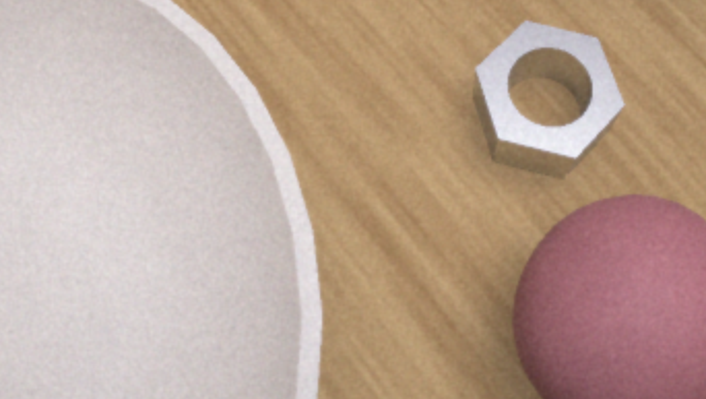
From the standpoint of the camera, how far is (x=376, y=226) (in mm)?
147

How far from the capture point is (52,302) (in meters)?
0.14

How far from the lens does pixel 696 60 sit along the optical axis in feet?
0.49

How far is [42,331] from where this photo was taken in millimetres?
143

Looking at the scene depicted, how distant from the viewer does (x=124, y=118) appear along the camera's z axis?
144 millimetres

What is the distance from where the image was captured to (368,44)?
158 millimetres
